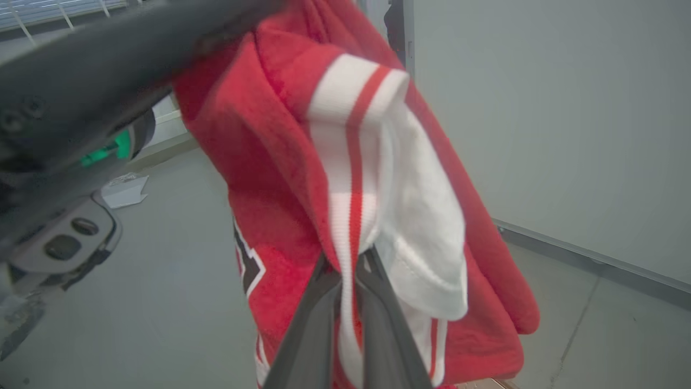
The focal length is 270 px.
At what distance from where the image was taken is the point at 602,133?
48.3 cm

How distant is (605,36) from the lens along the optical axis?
1.413 ft

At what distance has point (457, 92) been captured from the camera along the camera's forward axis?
661 mm

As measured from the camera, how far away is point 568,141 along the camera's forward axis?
0.530 m

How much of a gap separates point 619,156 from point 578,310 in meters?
0.335

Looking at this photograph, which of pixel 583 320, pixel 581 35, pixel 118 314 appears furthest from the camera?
pixel 118 314

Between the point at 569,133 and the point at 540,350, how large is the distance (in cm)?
43.9

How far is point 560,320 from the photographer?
0.547 meters

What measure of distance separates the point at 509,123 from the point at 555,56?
146mm

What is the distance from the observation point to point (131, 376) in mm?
477

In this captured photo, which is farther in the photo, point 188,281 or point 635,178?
point 188,281

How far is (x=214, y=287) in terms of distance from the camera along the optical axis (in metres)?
0.648

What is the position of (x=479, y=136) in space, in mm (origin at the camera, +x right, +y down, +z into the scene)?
(329, -141, 665)

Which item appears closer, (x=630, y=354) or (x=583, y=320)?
(x=630, y=354)

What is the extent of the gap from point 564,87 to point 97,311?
3.760 ft

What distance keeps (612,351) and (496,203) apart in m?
0.385

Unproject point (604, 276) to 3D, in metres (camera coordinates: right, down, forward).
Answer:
(0.593, 0.186, 0.575)

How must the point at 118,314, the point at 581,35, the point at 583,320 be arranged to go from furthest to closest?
the point at 118,314 → the point at 583,320 → the point at 581,35

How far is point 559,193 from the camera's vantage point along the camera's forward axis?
1.901ft

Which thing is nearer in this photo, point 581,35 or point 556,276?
point 581,35

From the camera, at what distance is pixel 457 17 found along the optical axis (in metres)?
0.591

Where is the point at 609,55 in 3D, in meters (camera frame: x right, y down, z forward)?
(0.436, -0.231, 0.436)

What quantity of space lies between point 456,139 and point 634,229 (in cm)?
41.1
